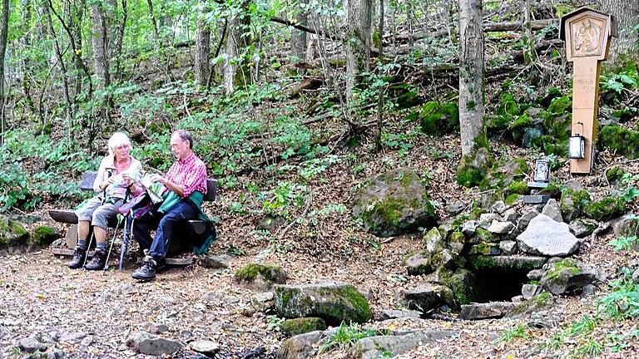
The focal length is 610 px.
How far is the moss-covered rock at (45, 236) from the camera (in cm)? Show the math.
Edge pixels: (31, 234), (59, 234)
True span ≈ 33.3 cm
Span in the image = 59 - 31 = 28 px
Depth = focal length × true span / span in the image = 610 × 33.3 / 28 = 725.5 cm
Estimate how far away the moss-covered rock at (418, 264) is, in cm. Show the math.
Edge pixels: (404, 263), (430, 263)
True span ≈ 30.6 cm
Span in the image = 430 - 404 = 26 px
Depth = focal length × true span / span in the image = 610 × 30.6 / 26 = 717.9 cm
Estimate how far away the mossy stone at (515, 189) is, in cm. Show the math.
Edge pixels: (502, 191), (528, 188)
True span ≈ 33.5 cm
Span in the image = √((528 - 502)² + (191 - 188)²) = 26 px
Depth = focal length × true span / span in the image = 610 × 33.5 / 26 = 786.0 cm
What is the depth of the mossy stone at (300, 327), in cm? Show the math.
Edge pixels: (279, 330), (325, 321)
True span ≈ 38.6 cm
Span in the image = √((325 - 279)² + (330 - 321)²) = 47 px
Depth = focal length × true span / span in the image = 610 × 38.6 / 47 = 501.0 cm
